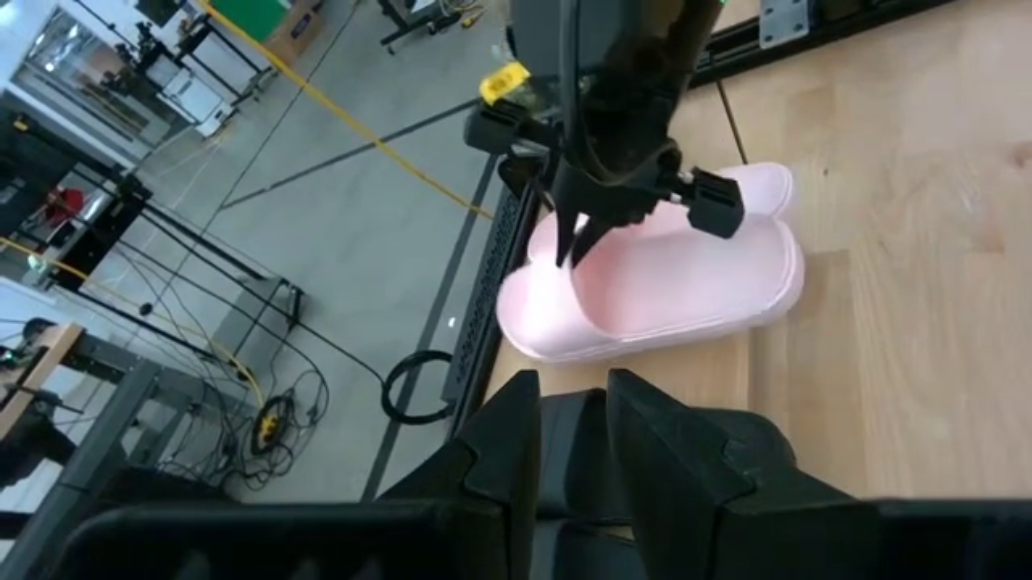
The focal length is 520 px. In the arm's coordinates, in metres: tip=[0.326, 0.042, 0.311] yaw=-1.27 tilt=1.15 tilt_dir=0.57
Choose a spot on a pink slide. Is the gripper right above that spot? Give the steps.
Pink slide: pixel (661, 290)
Going straight down, the gripper lands: below the picture
Gap right in the picture ≈ -0.024 m
Gap up in the picture ≈ 0.228 m
Picture right, in the arm's axes = (cos(yaw), sin(yaw)) = (cos(-1.27), sin(-1.27)) = (0.296, -0.955)
Picture up, in the arm's axes = (-sin(yaw), cos(yaw)) = (0.955, 0.296)
Move = gap right × picture right + gap up × picture up = -0.024 × (0.296, -0.955) + 0.228 × (0.955, 0.296) = (0.211, 0.090) m
New position = tip + move = (0.326, 0.042) + (0.211, 0.090) = (0.537, 0.132) m
Length of the move = √(0.211² + 0.090²) = 0.229 m
Lined up (within 0.02 m)? 0.229 ≥ 0.02, so no
